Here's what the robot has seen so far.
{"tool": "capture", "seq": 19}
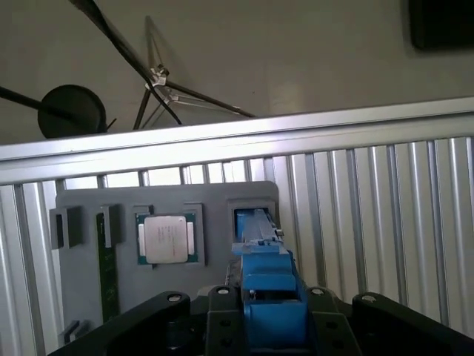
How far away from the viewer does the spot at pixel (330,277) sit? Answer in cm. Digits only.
29.1
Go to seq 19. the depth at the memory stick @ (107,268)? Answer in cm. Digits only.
26.2
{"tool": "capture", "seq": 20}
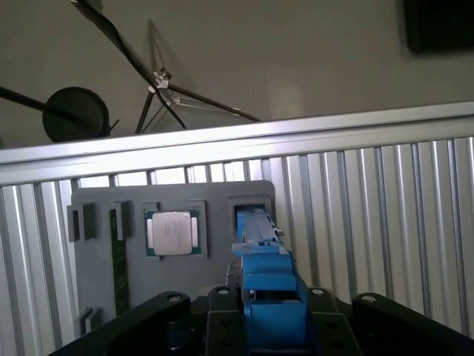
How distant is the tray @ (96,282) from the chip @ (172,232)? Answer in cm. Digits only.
9.5
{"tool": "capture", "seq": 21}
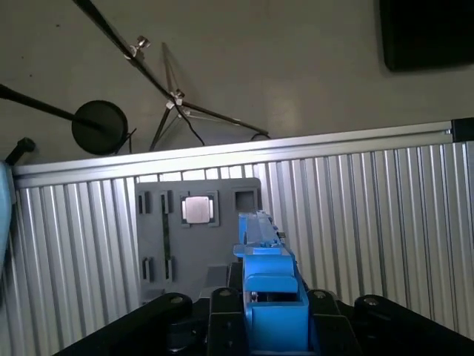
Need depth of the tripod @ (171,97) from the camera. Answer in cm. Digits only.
89.7
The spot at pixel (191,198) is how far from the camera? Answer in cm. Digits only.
46.1
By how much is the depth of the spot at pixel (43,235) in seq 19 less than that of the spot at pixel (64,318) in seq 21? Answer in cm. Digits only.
20.3
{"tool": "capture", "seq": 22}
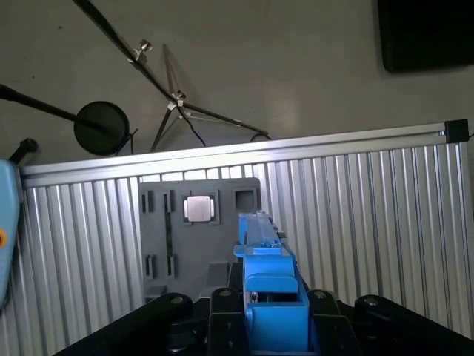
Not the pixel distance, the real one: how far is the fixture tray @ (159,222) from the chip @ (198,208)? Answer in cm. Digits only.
7.0
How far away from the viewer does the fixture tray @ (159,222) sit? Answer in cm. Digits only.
48.5
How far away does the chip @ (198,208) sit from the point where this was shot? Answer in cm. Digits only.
47.7
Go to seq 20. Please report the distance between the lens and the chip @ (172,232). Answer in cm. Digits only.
29.3
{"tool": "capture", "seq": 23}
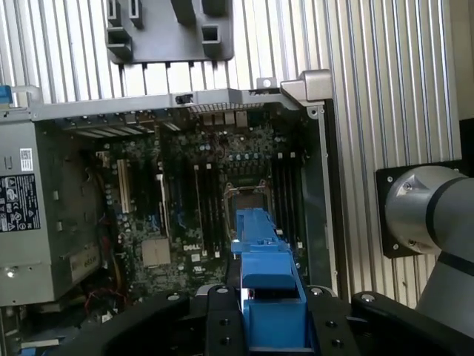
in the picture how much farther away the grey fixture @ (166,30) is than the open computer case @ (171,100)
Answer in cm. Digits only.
15.6
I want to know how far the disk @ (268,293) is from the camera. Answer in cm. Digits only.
11.0
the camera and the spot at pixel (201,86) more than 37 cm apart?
Yes
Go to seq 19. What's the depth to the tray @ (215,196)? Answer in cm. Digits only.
28.2
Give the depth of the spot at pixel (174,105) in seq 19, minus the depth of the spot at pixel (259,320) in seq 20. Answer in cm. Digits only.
100.3
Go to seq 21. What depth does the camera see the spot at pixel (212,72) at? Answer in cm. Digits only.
127.4
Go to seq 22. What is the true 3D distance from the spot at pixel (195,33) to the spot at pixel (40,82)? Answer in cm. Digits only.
71.4
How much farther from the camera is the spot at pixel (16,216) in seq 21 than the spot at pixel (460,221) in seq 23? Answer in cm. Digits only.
10.3
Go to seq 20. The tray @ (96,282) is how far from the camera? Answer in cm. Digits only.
29.8
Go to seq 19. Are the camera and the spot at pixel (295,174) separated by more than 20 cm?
Yes
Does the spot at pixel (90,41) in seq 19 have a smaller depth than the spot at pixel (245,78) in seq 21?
Yes
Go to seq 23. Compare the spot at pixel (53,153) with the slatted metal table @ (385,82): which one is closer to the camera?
spot at pixel (53,153)
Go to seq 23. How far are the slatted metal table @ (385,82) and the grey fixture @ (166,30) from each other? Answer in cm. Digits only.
38.8
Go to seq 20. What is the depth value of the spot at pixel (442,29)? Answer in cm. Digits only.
111.5
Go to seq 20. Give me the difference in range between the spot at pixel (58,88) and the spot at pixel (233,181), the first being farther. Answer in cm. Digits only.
80.2
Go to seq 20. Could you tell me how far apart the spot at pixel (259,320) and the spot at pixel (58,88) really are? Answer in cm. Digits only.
128.9
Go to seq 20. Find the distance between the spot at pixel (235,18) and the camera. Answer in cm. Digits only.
116.8
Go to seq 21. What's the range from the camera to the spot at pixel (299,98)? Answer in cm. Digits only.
129.2
